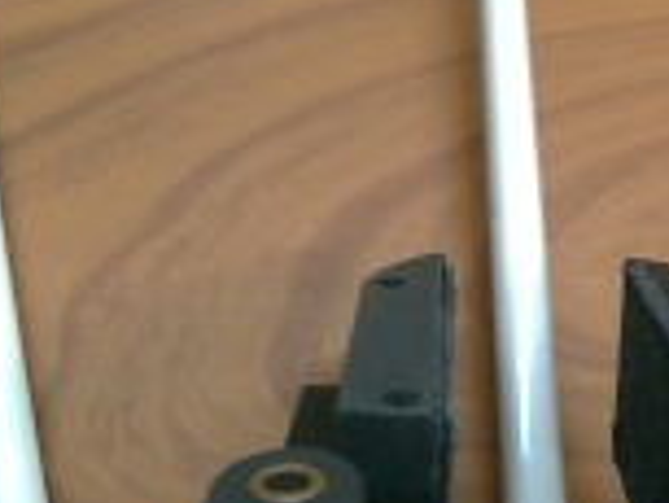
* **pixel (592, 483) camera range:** 11.1 cm
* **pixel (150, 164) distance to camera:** 12.0 cm
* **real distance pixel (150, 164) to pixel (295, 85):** 2.2 cm
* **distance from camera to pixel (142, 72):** 12.4 cm
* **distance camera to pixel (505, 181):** 11.4 cm
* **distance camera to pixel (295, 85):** 12.7 cm
